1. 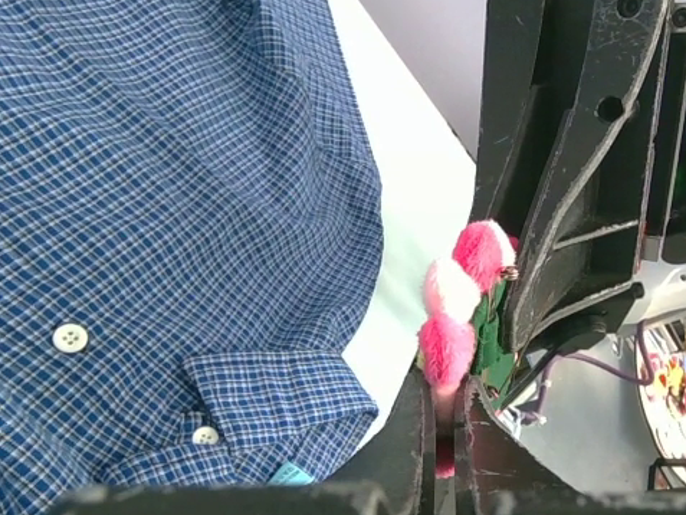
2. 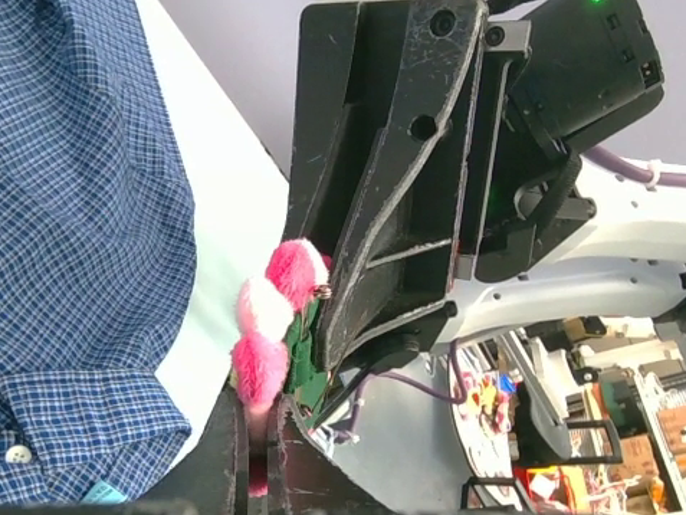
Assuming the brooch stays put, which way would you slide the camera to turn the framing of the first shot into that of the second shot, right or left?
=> right
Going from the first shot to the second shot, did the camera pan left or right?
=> right
